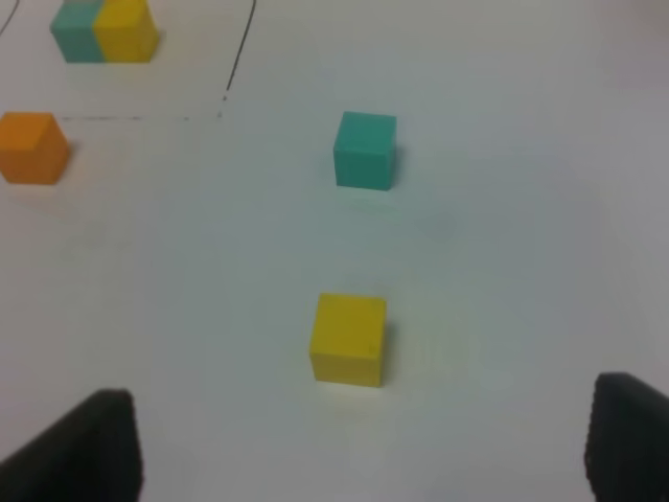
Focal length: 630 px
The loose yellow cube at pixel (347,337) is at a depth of 320 mm.
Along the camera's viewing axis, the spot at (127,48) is 517 mm out.
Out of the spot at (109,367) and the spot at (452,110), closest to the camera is the spot at (109,367).
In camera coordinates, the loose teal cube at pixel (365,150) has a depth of 406 mm.
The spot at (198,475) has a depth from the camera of 319 mm.
